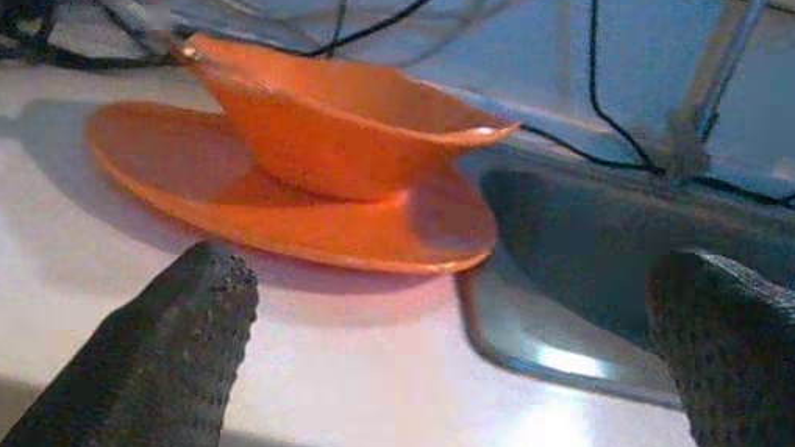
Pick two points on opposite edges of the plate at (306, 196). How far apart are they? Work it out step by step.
Actual size ≈ 21.5 cm
Opposite edges: (91, 147), (495, 240)
Size in the image = √((495 − 91)² + (240 − 147)²) = 415 px
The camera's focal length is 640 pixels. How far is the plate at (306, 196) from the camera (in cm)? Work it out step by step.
Depth = focal length × actual size / size in the image = 640 × 21.5 / 415 = 33.2 cm
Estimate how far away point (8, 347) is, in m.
0.202
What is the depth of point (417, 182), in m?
0.380
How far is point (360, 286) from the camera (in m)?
0.295
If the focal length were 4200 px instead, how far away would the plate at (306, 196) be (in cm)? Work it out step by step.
Depth = focal length × actual size / size in the image = 4200 × 21.5 / 415 = 217.6 cm
